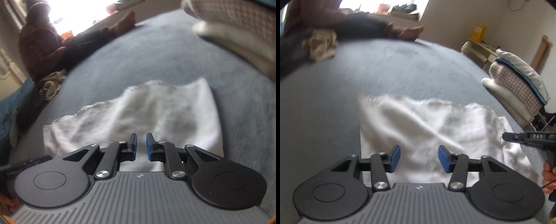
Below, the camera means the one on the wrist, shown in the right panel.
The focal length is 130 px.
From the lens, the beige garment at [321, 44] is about 11.7in away.
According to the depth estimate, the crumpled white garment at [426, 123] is 8.7in from the camera.
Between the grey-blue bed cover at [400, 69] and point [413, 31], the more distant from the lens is point [413, 31].
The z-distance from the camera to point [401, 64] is 15.7in.
